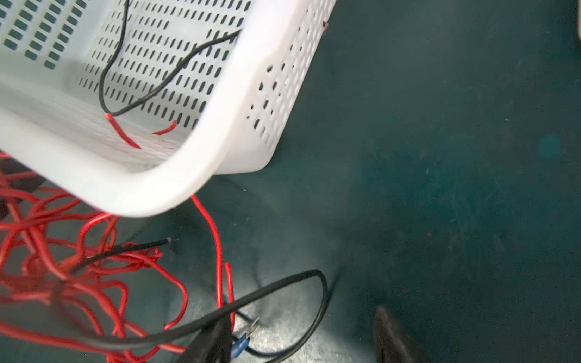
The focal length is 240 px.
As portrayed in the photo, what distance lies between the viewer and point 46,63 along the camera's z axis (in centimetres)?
25.9

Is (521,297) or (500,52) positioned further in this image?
(500,52)

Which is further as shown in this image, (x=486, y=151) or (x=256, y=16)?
(x=486, y=151)

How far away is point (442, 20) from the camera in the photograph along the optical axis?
0.554 feet

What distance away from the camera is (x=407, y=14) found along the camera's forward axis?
0.178 meters

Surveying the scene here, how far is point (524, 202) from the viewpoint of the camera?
12.9cm

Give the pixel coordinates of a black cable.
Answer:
[275, 287]

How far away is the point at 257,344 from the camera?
15.7cm

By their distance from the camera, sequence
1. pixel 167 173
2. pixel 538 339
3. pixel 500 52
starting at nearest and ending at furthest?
pixel 167 173, pixel 538 339, pixel 500 52

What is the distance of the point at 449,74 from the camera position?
158 millimetres

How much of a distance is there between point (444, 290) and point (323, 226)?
78mm

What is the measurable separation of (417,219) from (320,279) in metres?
0.071

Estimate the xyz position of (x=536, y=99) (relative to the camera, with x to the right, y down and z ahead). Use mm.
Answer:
(152, -47, 139)

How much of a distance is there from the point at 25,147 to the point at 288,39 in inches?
4.27

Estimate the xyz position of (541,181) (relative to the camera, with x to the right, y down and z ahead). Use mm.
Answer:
(145, 0, 128)

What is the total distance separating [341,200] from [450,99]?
97mm

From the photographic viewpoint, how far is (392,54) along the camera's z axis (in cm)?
17.5

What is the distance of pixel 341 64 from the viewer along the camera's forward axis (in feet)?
0.609
